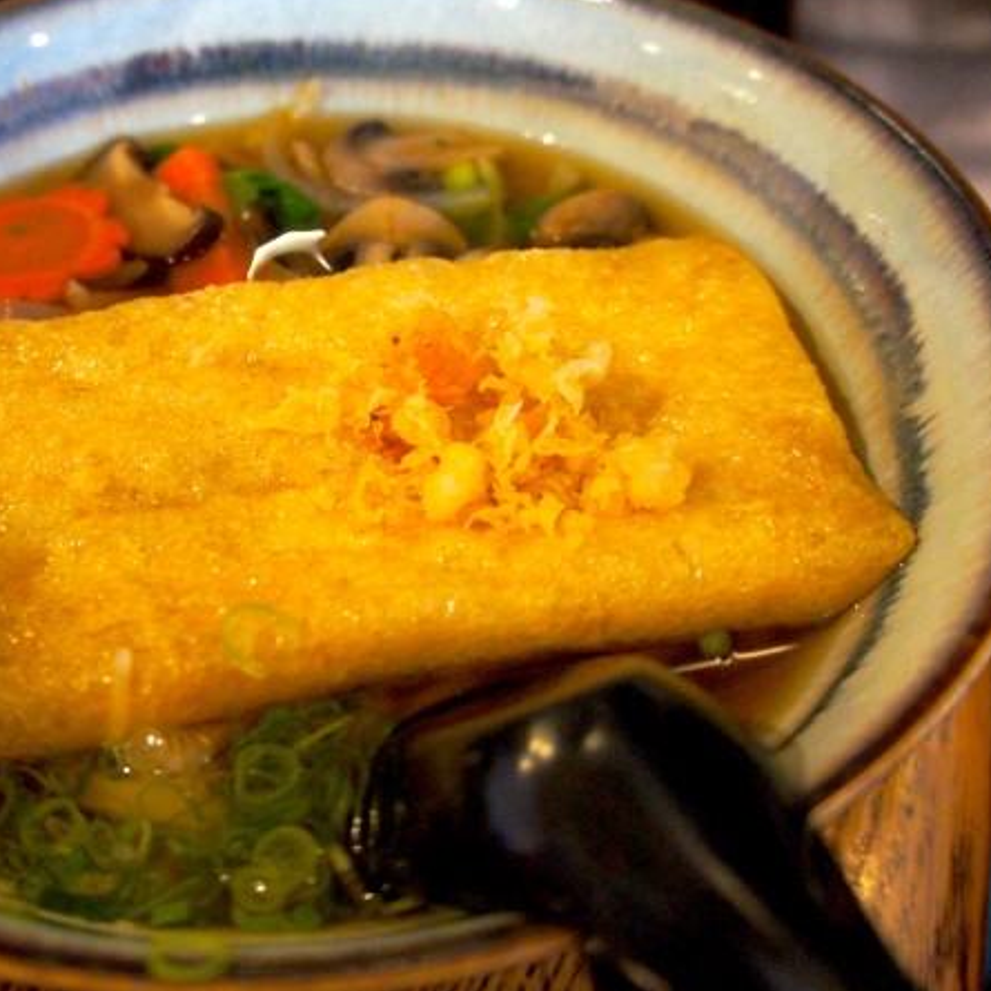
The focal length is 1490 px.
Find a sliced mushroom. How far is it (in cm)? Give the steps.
Pixel: (395, 159)
Endpoints: (324, 161), (497, 150)
Size in the image = √((497 − 324)² + (161 − 150)²) = 173 px
Actual size ≈ 3.0 cm
Depth = focal length × actual size ÷ size in the image = 1490 × 3.0 ÷ 173 = 25.8 cm
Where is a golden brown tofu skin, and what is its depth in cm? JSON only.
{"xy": [319, 497], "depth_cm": 18.6}
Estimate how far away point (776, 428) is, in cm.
19.4
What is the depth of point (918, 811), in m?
0.183
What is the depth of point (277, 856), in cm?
17.0
